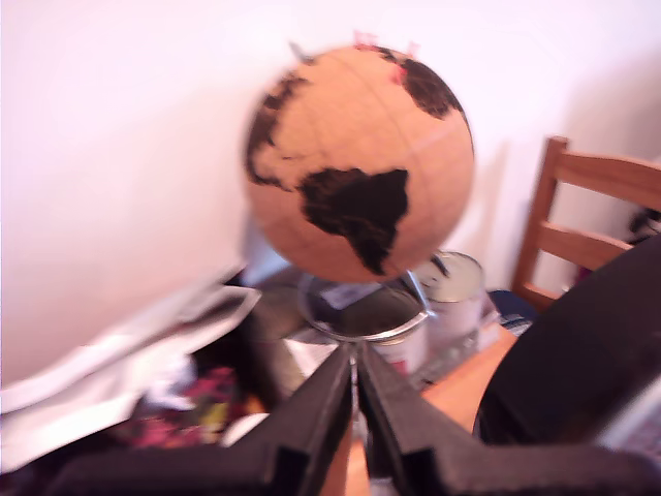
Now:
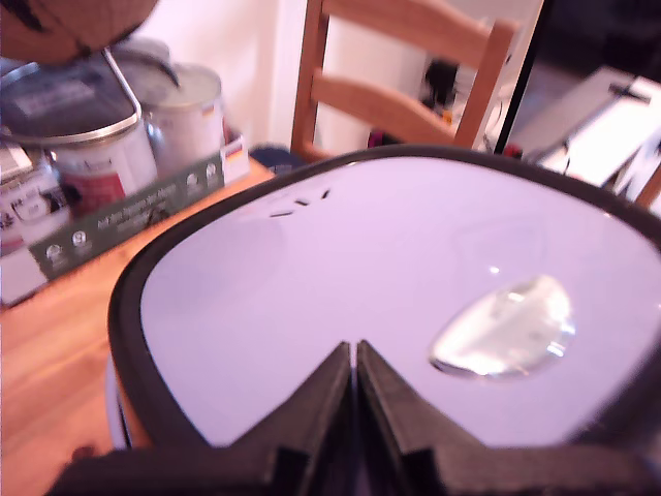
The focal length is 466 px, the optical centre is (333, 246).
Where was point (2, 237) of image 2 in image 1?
hidden
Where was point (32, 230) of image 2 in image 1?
hidden
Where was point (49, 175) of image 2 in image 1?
hidden
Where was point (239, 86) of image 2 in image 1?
[465, 237]
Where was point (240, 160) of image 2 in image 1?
[491, 330]
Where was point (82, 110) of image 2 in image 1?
[376, 304]
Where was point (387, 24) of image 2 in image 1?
[628, 187]
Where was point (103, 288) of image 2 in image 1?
hidden
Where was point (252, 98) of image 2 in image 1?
[475, 245]
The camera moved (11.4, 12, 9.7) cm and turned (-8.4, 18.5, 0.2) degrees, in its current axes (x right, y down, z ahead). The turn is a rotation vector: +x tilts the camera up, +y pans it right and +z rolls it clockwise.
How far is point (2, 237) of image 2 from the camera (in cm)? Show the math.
Same point in image 1: hidden, so can't triangulate
Depth by eye ≈ 41.4 cm
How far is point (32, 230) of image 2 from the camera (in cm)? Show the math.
Same point in image 1: hidden, so can't triangulate
Depth by eye ≈ 43.1 cm
